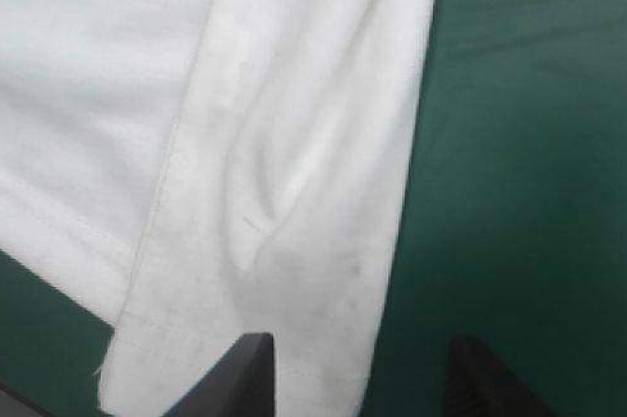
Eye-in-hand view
For the cloth located at x=181, y=115, give the up-or-down offset from the gripper's boresight in the wrist image. (in cm) up: 3.9
The cloth located at x=181, y=115: left or right of the hand? left
How far forward is the cloth located at x=181, y=115, measured from the fingertips along where the gripper points in cm? Number only. 5.9
